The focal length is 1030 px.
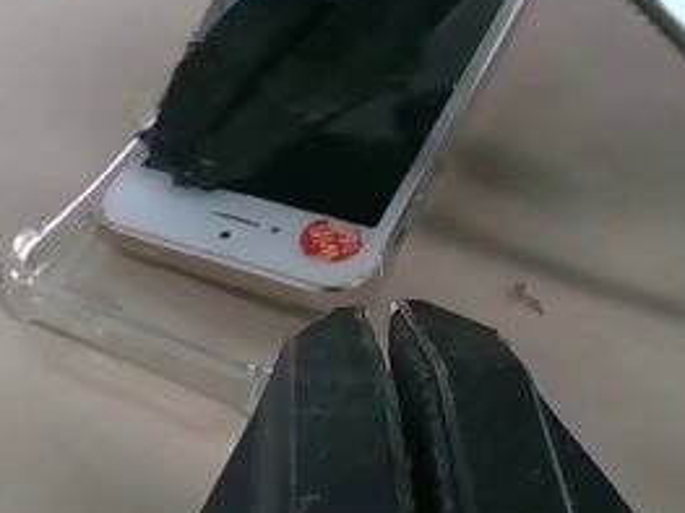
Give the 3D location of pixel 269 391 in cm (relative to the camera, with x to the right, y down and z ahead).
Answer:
(-0.6, 1.0, 7.8)

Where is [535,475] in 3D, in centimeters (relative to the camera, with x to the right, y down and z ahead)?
(1.3, 1.5, 6.9)

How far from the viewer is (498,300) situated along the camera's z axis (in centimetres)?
19.2

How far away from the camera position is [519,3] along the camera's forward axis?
25.7cm

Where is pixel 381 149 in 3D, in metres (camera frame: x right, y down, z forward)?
(0.007, -0.021, 0.201)

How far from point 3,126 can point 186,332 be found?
0.232 ft

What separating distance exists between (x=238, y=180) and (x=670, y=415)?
87 mm

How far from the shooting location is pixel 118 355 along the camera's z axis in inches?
6.88

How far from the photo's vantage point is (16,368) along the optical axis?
171mm

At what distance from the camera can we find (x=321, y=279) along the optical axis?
17.8cm

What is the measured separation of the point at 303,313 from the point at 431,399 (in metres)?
0.109

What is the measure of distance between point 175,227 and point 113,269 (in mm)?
15

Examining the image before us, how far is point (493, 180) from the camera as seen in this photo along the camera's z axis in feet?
0.712

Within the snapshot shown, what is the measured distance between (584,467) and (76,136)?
0.550 ft

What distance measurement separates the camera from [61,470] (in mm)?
157

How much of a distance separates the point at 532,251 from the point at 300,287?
0.168ft

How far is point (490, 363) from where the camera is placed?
0.079m

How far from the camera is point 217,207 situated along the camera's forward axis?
0.189 metres
